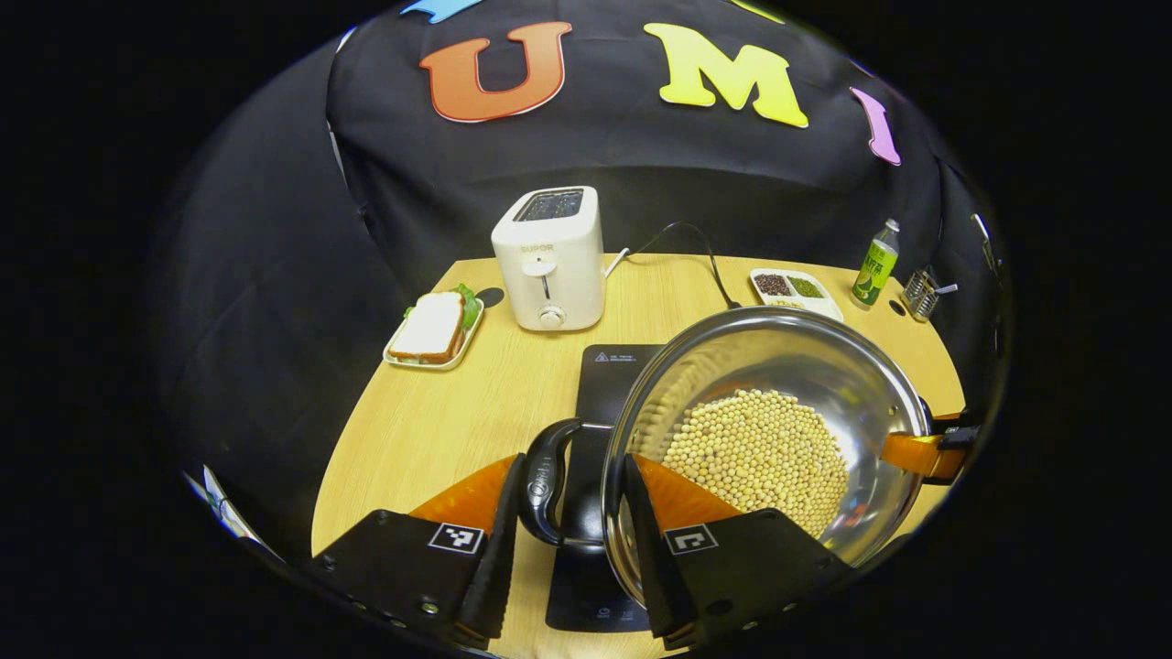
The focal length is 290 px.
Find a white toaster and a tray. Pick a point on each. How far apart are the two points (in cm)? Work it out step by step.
White toaster: at (547, 234), depth ≈ 28.0 cm
Tray: at (819, 305), depth ≈ 36.2 cm
Offset in the image plane ≈ 42.5 cm
Depth offset = 36.2 - 28.0 = 8.2 cm
Total distance = √(offset in the image plane² + depth offset²) = √(42.5² + 8.2²) = 43.3 cm
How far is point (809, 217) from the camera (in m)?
0.471
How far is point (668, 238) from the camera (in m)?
0.548
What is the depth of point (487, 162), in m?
0.440
